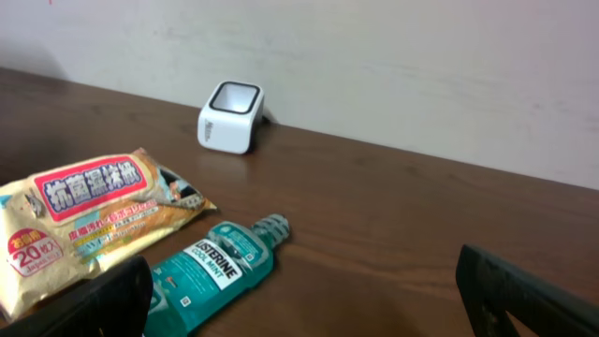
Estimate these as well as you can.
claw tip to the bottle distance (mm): 176
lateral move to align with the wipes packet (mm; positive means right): -182
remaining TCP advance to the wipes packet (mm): 157
